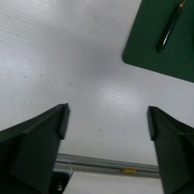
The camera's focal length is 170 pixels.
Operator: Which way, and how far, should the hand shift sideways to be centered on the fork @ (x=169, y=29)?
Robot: 4.0 in right
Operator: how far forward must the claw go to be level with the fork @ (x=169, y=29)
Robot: 7.7 in
